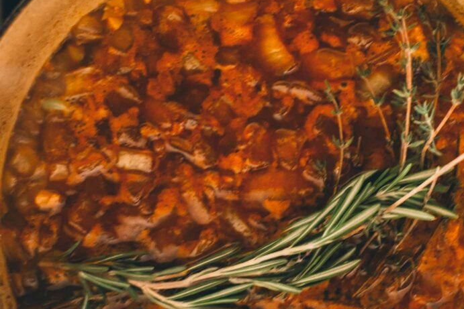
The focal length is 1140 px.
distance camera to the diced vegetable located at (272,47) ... 48 cm.
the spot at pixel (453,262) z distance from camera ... 48 cm.
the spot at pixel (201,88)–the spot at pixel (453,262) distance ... 13 cm.
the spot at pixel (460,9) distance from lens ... 48 cm.
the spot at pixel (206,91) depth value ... 48 cm.
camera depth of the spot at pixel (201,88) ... 48 cm.
